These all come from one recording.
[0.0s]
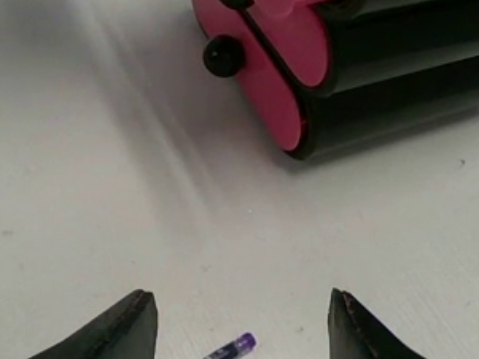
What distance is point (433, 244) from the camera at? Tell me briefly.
Somewhere near 0.426 m.
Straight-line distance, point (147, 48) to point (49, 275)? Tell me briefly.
That's roughly 0.216 m.
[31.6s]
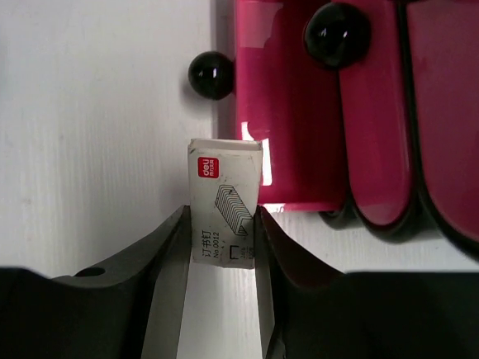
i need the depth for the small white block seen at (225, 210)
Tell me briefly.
It's 0.135 m away.
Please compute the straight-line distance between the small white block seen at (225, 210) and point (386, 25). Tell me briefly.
About 0.101 m, straight-line.
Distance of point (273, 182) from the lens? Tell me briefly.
Its depth is about 0.207 m.
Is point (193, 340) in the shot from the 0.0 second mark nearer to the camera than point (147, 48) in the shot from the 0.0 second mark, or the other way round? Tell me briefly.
Point (193, 340) in the shot from the 0.0 second mark is the nearer one.
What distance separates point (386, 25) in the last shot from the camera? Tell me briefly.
0.132 m.
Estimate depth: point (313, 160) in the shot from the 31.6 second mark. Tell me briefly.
About 0.208 m.
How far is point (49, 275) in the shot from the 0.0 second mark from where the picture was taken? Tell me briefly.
Approximately 0.372 m.
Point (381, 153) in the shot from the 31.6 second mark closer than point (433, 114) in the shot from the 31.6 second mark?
no
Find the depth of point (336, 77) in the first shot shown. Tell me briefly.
Somewhere near 0.378 m.
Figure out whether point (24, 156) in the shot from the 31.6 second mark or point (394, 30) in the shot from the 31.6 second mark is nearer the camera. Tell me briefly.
Should be point (394, 30) in the shot from the 31.6 second mark.
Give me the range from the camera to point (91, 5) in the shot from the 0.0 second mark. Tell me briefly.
Roughly 0.534 m.
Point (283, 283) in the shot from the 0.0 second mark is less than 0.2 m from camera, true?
no
